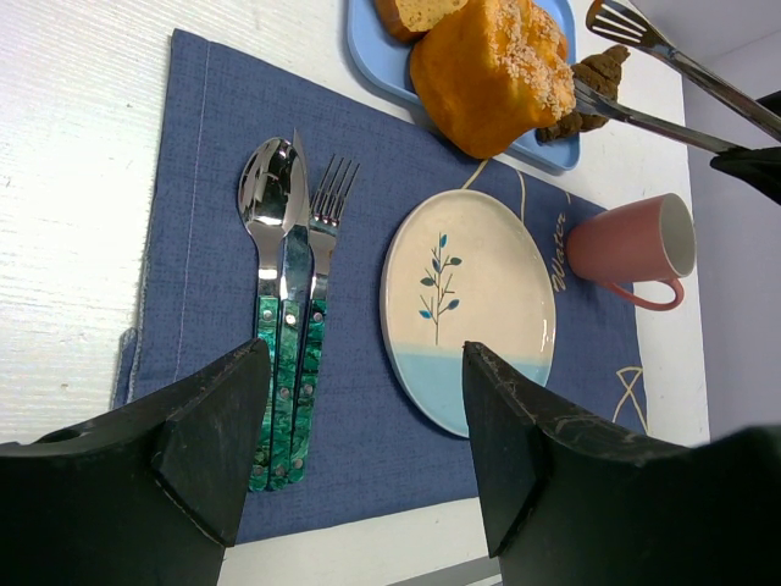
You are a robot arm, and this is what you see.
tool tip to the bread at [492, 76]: 0.272 m
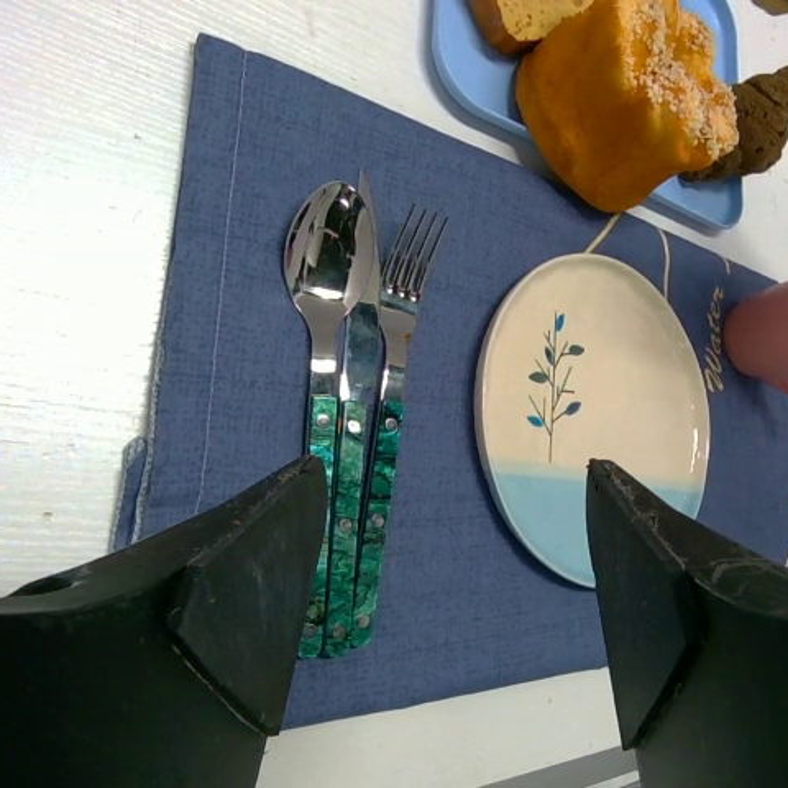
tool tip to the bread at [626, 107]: 0.273 m
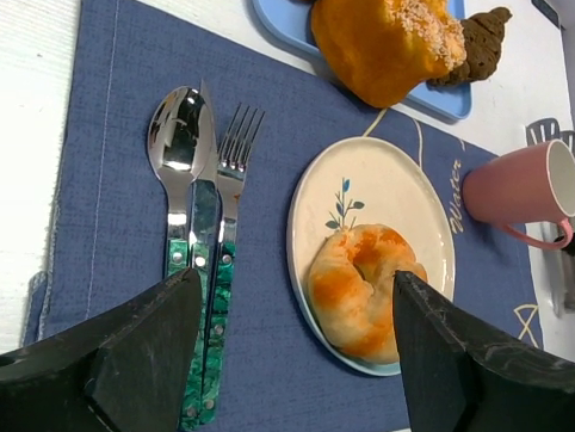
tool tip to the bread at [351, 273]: 0.200 m
